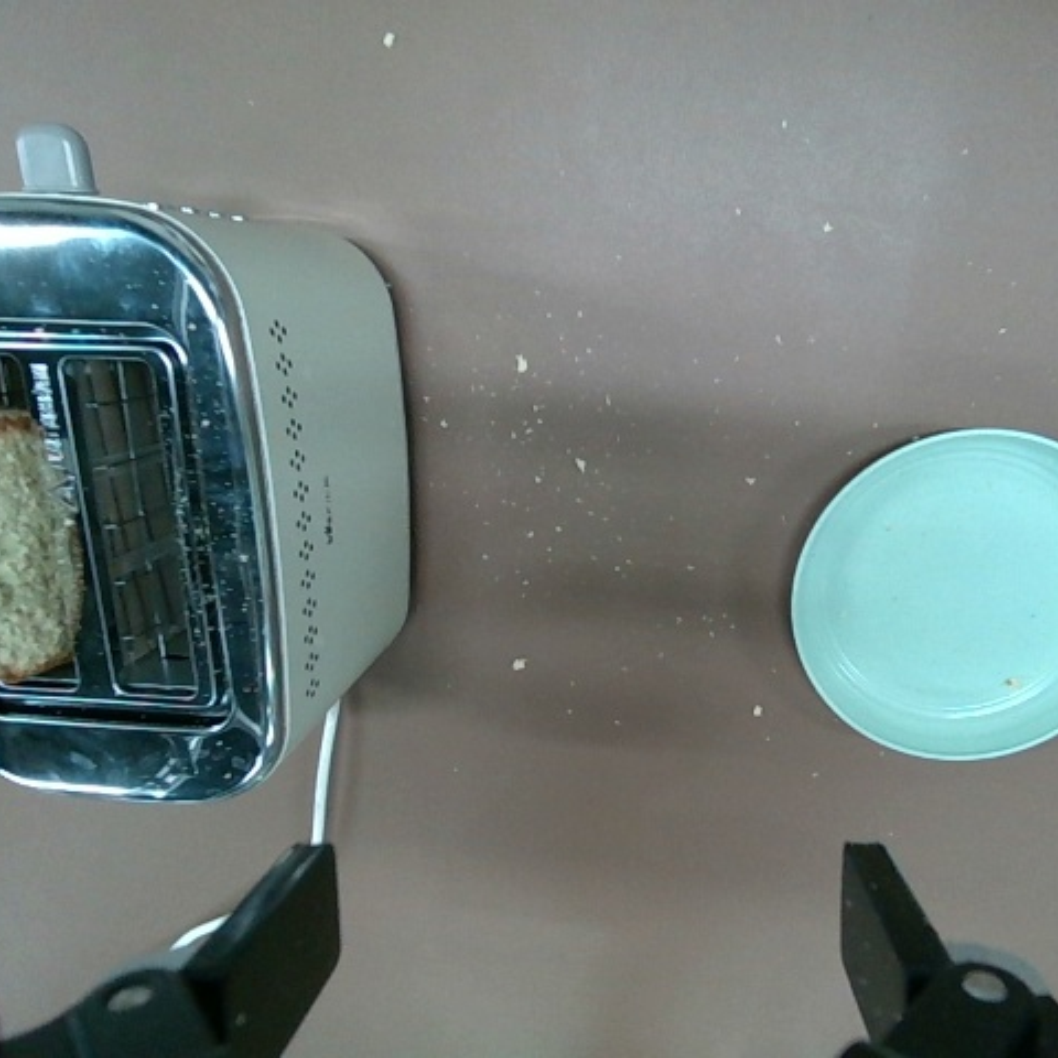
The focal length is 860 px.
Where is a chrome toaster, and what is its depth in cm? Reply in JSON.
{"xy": [263, 505], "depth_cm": 33.3}
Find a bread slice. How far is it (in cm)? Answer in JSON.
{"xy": [3, 552], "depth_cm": 33.3}
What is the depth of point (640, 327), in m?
0.471
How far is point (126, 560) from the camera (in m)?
0.353
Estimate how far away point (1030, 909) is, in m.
0.560
